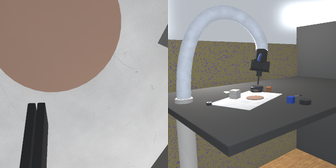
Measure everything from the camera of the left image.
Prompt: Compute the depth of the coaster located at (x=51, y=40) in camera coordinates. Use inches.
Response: Roughly 6.9 inches.

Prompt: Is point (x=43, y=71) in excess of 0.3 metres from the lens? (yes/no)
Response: No.

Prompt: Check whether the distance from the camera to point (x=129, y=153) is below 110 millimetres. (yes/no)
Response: No.

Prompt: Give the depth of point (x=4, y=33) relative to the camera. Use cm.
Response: Roughly 16.6 centimetres.

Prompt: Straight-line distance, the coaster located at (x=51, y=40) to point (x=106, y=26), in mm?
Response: Roughly 40 millimetres.

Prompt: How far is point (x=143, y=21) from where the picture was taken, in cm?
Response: Roughly 18.8 centimetres.

